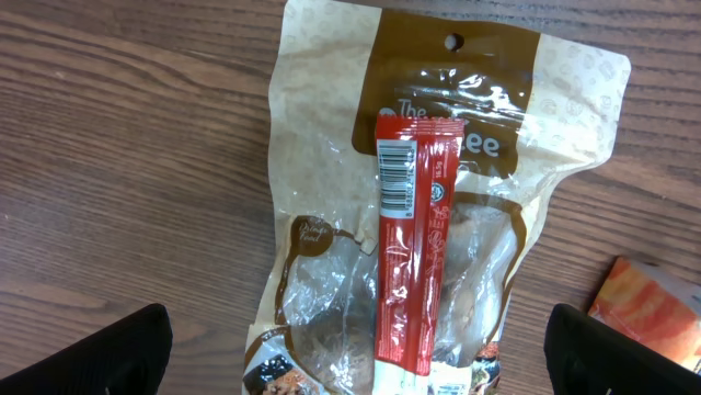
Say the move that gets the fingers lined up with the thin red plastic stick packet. right by 0.027 meters / up by 0.031 meters
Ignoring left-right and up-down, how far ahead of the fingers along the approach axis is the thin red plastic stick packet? roughly 0.064 meters
